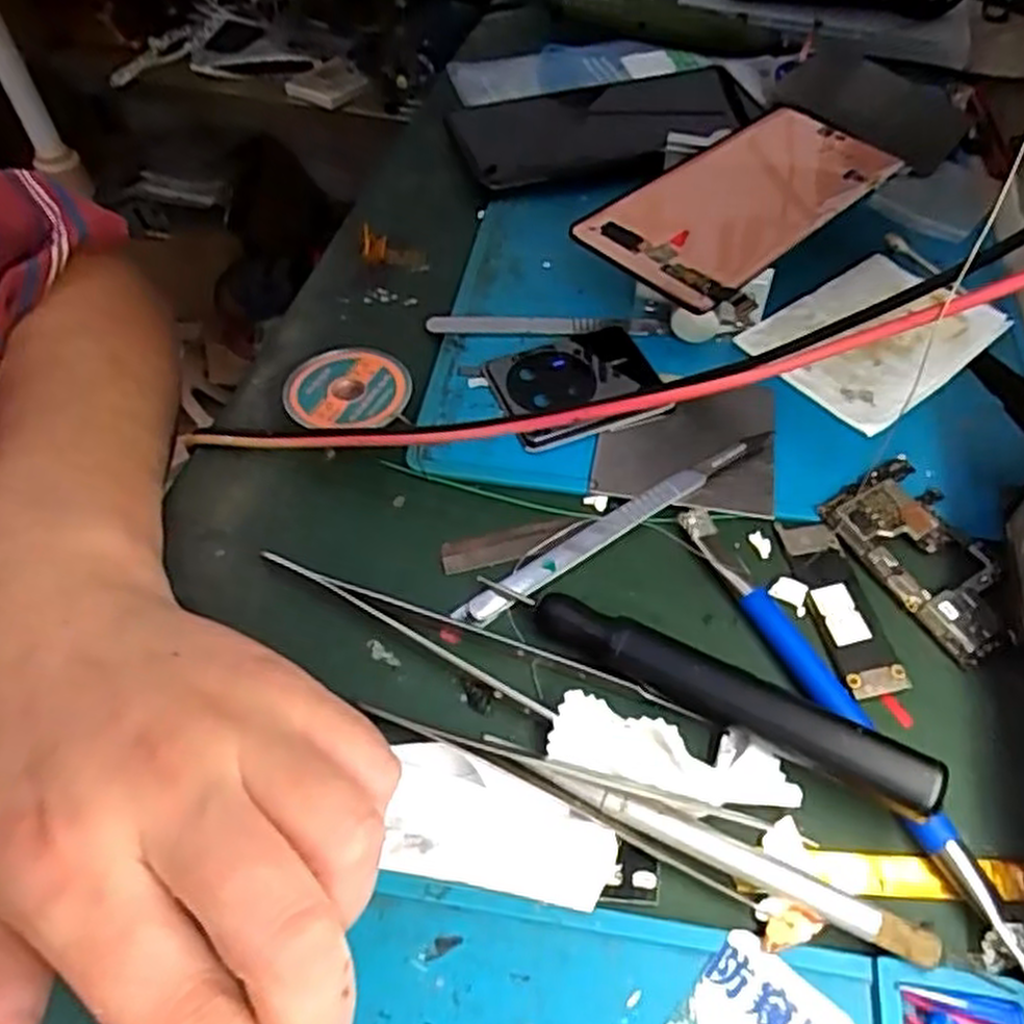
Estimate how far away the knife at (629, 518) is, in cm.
28.9
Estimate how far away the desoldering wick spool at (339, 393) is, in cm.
31.3
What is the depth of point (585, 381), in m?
0.324
